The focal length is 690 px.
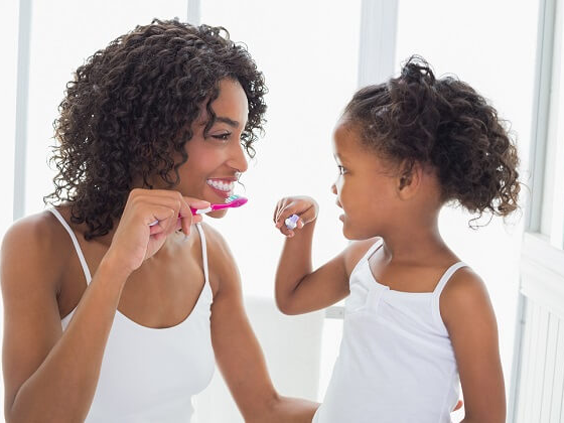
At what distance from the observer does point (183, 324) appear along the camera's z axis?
1.16 meters

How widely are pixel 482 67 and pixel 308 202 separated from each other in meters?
0.92

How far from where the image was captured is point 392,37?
1.88m

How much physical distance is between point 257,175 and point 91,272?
0.92m

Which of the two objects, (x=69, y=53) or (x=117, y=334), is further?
(x=69, y=53)

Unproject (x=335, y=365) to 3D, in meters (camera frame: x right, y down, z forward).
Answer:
(0.10, 0.27, 1.22)

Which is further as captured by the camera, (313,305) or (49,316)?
(313,305)

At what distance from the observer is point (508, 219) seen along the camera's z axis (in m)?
1.85

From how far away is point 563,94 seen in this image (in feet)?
4.97

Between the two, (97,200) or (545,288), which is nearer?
(97,200)

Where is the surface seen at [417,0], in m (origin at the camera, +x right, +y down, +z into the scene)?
(0.38, -0.59, 1.92)

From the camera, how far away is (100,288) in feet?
3.03

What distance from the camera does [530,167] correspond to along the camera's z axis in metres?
1.87

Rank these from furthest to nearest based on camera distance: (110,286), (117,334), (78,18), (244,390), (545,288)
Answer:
(78,18) → (545,288) → (244,390) → (117,334) → (110,286)

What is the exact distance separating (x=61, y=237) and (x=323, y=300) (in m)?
0.52

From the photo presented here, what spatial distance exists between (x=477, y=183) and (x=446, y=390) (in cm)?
34

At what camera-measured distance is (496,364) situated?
3.46ft

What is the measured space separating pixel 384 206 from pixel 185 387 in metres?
0.45

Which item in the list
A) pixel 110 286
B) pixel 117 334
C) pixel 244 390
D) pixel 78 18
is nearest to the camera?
pixel 110 286

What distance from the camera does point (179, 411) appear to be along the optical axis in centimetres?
117

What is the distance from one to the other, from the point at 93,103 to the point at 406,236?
0.57 meters

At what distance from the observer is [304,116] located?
1963mm

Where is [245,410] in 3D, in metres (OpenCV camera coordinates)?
(-0.07, 0.38, 1.30)
